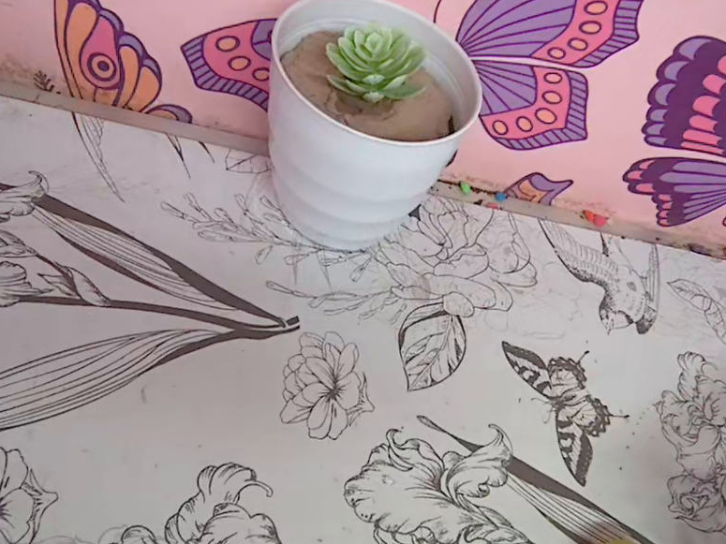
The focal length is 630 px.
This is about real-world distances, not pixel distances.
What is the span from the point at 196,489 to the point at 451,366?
0.17 meters

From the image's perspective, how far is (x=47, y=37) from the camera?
45.5 cm

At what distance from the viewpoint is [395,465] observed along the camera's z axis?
362 millimetres

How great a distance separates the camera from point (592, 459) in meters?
0.40

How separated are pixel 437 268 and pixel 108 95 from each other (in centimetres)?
27.4

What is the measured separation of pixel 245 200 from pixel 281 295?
7.6cm

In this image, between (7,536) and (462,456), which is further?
(462,456)

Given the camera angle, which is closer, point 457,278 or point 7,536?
point 7,536

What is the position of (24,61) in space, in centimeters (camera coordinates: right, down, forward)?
(-24.2, -14.2, 46.9)

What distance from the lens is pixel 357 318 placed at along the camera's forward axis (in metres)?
0.41

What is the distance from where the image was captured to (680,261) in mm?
520

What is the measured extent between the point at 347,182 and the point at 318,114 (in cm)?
4.4

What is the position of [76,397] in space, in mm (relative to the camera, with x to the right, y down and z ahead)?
(-150, 61, 343)

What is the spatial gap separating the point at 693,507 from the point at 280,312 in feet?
0.95

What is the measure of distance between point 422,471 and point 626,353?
18.7 centimetres

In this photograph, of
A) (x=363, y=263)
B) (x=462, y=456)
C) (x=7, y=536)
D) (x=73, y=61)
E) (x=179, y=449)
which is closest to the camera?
(x=7, y=536)

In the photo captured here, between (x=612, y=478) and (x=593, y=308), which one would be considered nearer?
(x=612, y=478)

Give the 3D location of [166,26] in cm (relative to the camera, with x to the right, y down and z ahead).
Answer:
(-13.5, -15.9, 44.4)

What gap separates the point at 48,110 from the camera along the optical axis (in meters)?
0.45

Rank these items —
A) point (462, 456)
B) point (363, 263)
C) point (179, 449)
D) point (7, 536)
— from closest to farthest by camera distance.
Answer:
point (7, 536) < point (179, 449) < point (462, 456) < point (363, 263)

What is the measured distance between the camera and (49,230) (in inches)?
15.56

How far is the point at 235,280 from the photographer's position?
1.336 ft

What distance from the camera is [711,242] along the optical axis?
22.18 inches
